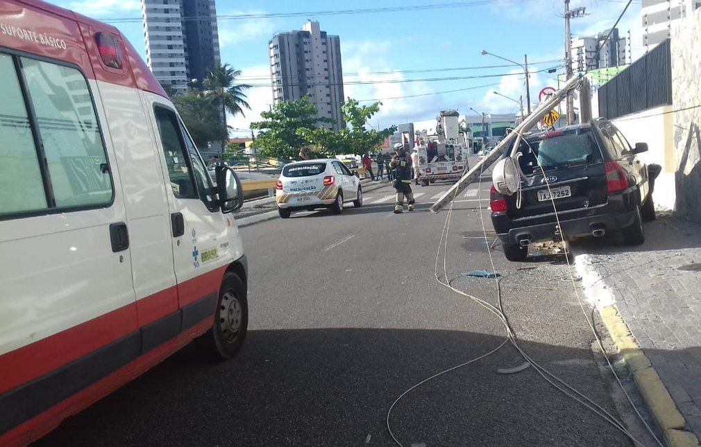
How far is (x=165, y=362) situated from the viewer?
5473 millimetres

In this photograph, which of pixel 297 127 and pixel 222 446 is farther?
pixel 297 127

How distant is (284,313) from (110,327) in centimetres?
355

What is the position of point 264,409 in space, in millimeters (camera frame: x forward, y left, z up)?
(4336, 575, -1242)

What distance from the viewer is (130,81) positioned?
4.12 m

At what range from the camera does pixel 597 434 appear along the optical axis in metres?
3.79

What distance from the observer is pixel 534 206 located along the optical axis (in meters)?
8.98

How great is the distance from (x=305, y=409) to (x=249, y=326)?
2400 mm

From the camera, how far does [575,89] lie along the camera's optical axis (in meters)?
11.0

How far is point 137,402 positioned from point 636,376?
347cm

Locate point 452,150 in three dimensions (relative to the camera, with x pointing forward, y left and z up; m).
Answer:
(32.41, -5.06, 3.66)

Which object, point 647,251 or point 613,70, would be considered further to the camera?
point 613,70

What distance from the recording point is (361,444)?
377 centimetres

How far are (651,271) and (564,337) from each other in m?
2.52

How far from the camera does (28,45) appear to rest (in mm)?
3195

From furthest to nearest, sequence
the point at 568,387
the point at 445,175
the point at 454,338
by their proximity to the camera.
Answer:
the point at 445,175
the point at 454,338
the point at 568,387

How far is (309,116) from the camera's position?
50.3 meters

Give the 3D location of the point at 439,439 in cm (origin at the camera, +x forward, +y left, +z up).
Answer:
(381, -52, -126)

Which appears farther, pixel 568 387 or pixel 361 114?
pixel 361 114

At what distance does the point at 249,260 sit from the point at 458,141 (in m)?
24.4

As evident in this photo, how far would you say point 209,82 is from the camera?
6600 cm

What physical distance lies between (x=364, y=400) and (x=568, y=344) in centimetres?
205

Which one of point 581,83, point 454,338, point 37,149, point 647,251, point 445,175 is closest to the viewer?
point 37,149
